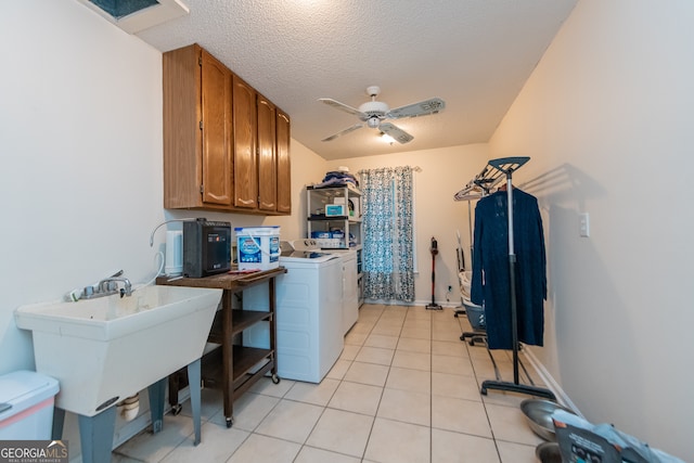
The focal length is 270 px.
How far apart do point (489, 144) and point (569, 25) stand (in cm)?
234

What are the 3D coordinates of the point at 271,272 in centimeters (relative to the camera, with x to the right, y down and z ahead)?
(-54, 30, 192)

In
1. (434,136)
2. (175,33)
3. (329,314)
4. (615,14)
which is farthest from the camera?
(434,136)

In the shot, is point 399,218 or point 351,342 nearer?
point 351,342

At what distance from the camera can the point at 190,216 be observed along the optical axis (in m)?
2.05

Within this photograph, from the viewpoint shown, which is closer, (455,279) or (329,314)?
(329,314)

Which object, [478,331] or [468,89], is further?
[478,331]

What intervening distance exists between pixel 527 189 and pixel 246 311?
2.62m

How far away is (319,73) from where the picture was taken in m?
2.14

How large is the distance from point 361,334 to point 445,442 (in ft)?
5.34

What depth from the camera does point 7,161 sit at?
1.15m

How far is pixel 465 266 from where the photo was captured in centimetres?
396

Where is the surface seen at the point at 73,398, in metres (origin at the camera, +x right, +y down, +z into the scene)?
(-1.09, 0.66, 1.06)

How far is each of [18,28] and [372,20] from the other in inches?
67.1

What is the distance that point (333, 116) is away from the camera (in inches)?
114

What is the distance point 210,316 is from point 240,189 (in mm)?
1050

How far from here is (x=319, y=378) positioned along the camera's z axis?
212cm

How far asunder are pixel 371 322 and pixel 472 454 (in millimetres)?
2099

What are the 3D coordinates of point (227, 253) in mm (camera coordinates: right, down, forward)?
(-841, 152, 1880)

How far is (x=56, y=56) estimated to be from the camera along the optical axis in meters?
1.32

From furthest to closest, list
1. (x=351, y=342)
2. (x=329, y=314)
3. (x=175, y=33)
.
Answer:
(x=351, y=342)
(x=329, y=314)
(x=175, y=33)

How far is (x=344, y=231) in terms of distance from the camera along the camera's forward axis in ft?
12.9

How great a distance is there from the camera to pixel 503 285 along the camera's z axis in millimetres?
1947
